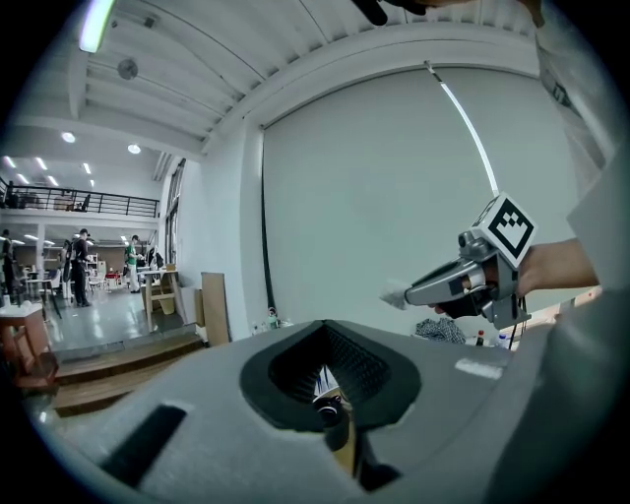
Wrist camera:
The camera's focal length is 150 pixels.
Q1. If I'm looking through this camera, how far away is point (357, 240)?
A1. 94.4 centimeters.

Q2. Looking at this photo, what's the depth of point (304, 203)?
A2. 113.0 centimeters.

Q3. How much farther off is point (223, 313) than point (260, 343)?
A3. 119.2 centimeters.

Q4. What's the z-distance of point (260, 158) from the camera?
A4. 135.2 centimeters.

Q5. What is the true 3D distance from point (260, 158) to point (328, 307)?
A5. 155.8 centimeters.

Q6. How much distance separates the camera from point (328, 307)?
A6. 104.8 centimeters.

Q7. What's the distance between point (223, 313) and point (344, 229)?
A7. 137.4 centimeters.

